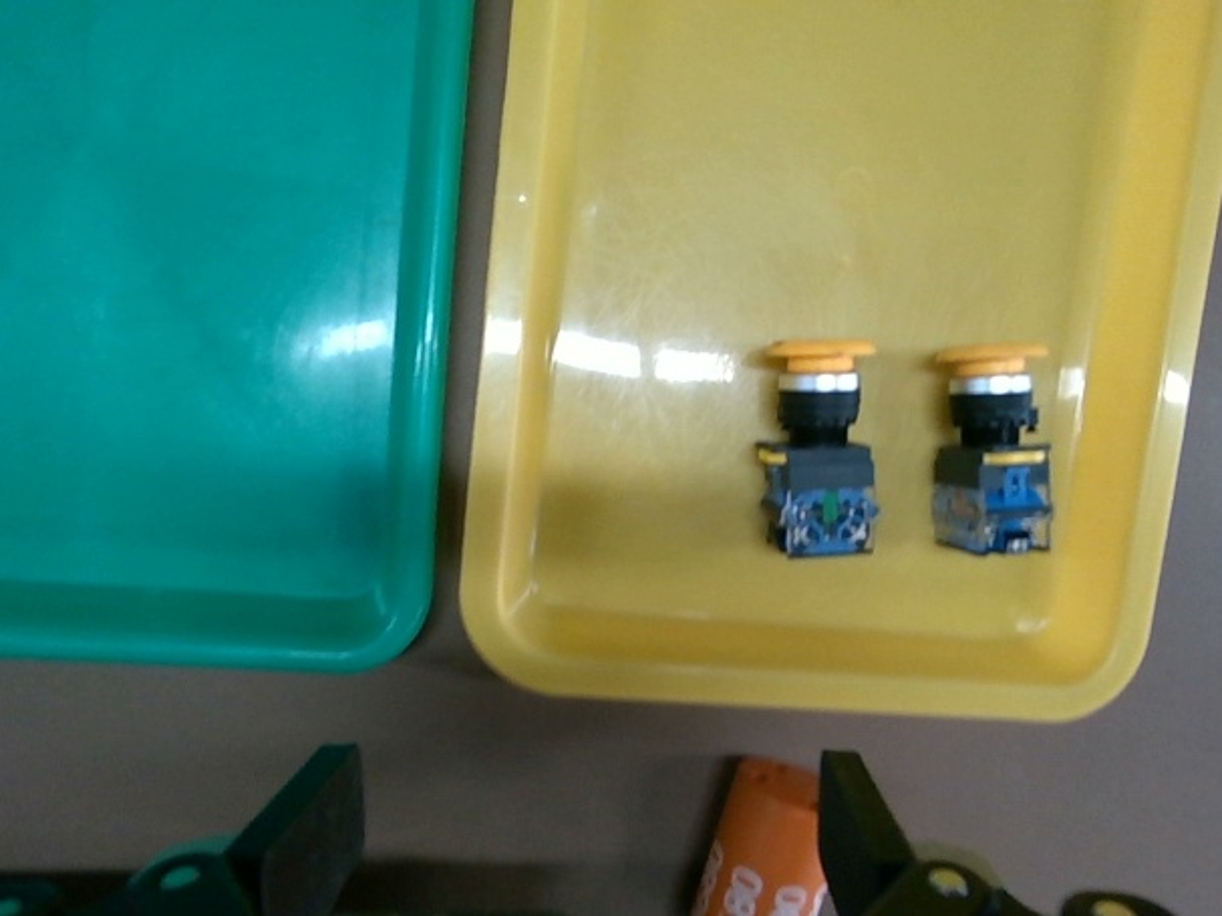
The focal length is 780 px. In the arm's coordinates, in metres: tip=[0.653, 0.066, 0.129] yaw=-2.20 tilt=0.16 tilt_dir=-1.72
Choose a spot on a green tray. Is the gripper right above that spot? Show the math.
Green tray: at (230, 170)
Where the gripper would land: (571, 637)
Gap right in the picture ~ -0.115 m
Gap up in the picture ~ 0.167 m
Picture right, in the arm's axes = (cos(yaw), sin(yaw)) = (cos(-2.20), sin(-2.20)) = (-0.589, -0.808)
Picture up, in the arm's axes = (-sin(yaw), cos(yaw)) = (0.808, -0.589)
Move = gap right * picture right + gap up * picture up = -0.115 * (-0.589, -0.808) + 0.167 * (0.808, -0.589) = (0.203, -0.005) m
Target = tip + move = (0.653, 0.066) + (0.203, -0.005) = (0.856, 0.061) m
Distance to move = sqrt(0.203**2 + (-0.005)**2) = 0.203 m
Lined up (within 0.02 m)? 0.203 >= 0.02, so no
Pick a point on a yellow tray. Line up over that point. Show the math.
Yellow tray: at (735, 176)
Where the gripper would land: (571, 637)
Gap right in the picture ~ 0.065 m
Gap up in the picture ~ 0.170 m
Picture right, in the arm's axes = (cos(yaw), sin(yaw)) = (cos(-2.20), sin(-2.20)) = (-0.589, -0.808)
Picture up, in the arm's axes = (-sin(yaw), cos(yaw)) = (0.808, -0.589)
Move = gap right * picture right + gap up * picture up = 0.065 * (-0.589, -0.808) + 0.170 * (0.808, -0.589) = (0.099, -0.153) m
Target = tip + move = (0.653, 0.066) + (0.099, -0.153) = (0.752, -0.087) m
Distance to move = sqrt(0.099**2 + (-0.153)**2) = 0.182 m
Lined up before moving (within 0.02 m)? 0.182 >= 0.02, so no
